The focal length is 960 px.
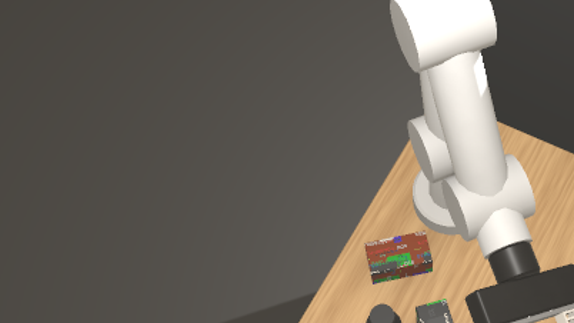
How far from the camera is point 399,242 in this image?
1269 millimetres

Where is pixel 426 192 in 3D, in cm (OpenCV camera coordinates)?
(19.1, 4.2, 130.4)

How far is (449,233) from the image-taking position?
1299 millimetres

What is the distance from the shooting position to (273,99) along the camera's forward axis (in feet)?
8.443

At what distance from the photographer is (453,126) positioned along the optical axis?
1.080 m

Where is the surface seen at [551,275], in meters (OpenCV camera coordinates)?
(0.322, 0.138, 1.135)

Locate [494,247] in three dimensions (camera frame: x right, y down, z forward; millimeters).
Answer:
(249, 103, 1127)

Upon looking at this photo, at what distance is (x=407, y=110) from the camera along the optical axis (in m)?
2.500

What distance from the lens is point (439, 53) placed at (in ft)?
3.298

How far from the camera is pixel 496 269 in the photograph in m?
1.132

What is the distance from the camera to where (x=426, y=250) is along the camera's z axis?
4.125 feet

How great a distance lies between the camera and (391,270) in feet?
4.123
